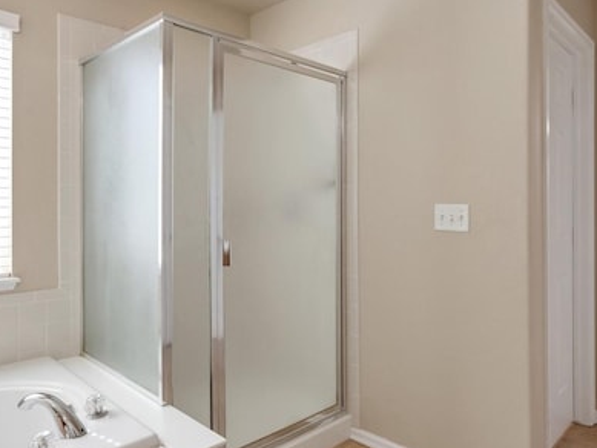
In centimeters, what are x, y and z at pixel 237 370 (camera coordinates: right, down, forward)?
(-26, 64, 214)

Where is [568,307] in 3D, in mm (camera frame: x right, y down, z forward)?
(1527, 469, 2554)

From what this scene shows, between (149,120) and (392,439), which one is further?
(392,439)

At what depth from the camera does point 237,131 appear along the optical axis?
6.81ft

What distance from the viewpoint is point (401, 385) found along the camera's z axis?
230cm

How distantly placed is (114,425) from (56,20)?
6.12 feet

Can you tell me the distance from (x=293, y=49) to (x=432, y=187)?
1313mm

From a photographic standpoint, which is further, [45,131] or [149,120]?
[45,131]

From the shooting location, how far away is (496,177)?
6.27 ft

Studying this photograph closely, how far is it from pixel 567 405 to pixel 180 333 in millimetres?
2130

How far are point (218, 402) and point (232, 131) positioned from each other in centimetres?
117

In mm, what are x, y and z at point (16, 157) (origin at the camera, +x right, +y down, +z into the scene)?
(-1275, -310, 2215)

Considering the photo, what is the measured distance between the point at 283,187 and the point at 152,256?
693 millimetres

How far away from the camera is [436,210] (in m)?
2.12

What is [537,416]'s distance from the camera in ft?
6.28

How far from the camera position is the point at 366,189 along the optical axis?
245 centimetres

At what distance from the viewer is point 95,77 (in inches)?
89.6

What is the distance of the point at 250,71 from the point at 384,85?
2.26 feet

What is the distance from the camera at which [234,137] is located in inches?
81.3

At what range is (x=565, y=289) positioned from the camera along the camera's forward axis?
2.50m
